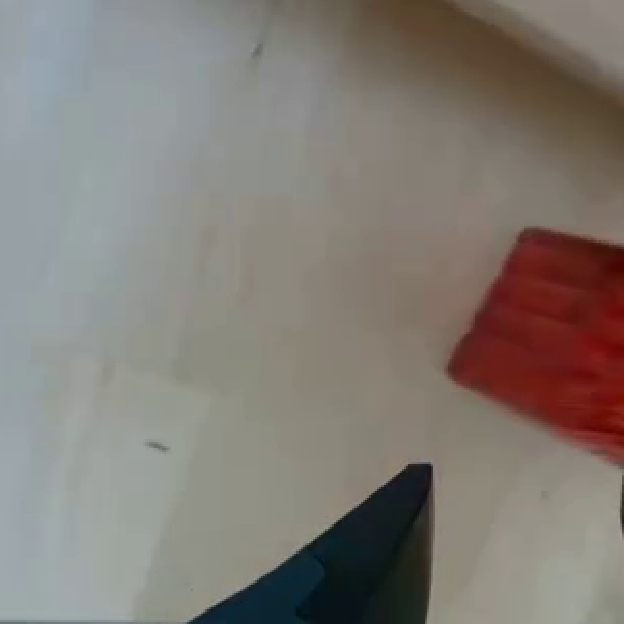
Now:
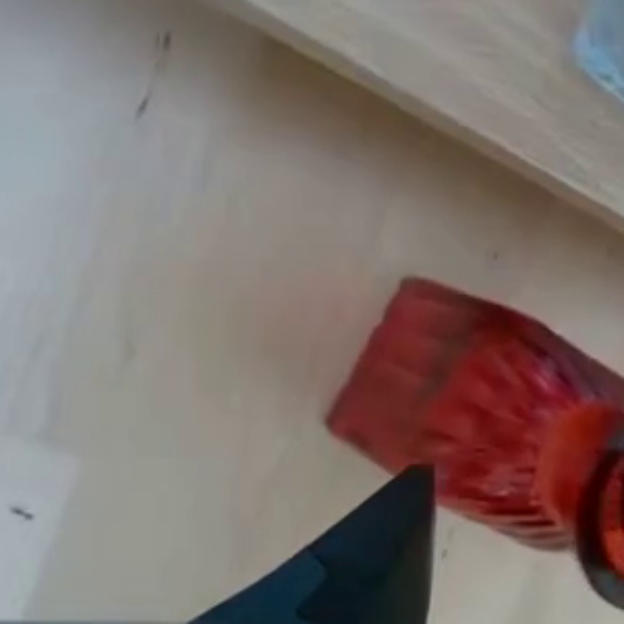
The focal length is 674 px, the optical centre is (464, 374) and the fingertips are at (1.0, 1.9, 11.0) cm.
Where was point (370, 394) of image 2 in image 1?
[496, 341]
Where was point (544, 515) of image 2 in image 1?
out of view
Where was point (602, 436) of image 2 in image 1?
out of view
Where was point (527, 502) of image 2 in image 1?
out of view
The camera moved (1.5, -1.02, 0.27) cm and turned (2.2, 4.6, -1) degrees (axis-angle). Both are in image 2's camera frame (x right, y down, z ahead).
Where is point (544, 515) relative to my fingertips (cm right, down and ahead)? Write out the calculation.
Match in image 1: out of view, so can't triangulate
Estimated depth ≈ 11.8 cm
Right of the camera = (x − centre x) × depth ÷ focal length = (544 − 464) × 11.8 ÷ 674 = 1.4 cm
Down from the camera = (y − centre y) × depth ÷ focal length = (515 − 374) × 11.8 ÷ 674 = 2.5 cm
Offset = (right, down, depth) − fingertips = (1.4, 2.5, 11.8) − (1.0, 1.9, 11.0) = (0.4, 0.6, 0.8) cm
Would closing now pinch that exact spot? maybe
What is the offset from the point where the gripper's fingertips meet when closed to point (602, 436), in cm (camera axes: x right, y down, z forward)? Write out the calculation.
Match in image 1: out of view, so can't triangulate
Estimated depth ≈ 10.6 cm
Right of the camera = (x − centre x) × depth ÷ focal length = (602 − 464) × 10.6 ÷ 674 = 2.2 cm
Down from the camera = (y − centre y) × depth ÷ focal length = (436 − 374) × 10.6 ÷ 674 = 1.0 cm
Offset = (right, down, depth) − fingertips = (2.2, 1.0, 10.6) − (1.0, 1.9, 11.0) = (1.2, -0.9, -0.4) cm
Would closing now pinch that exact spot? yes
